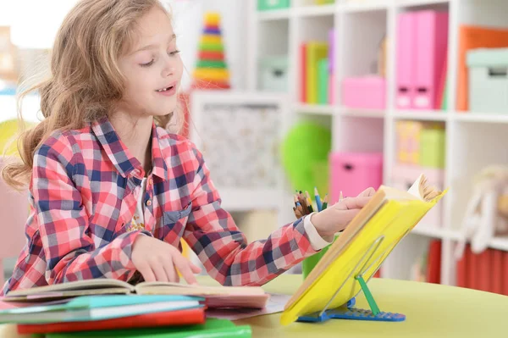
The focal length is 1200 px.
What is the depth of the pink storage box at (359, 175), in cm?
420.2
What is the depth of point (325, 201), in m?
2.167
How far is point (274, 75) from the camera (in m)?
4.821
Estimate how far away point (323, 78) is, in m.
4.511
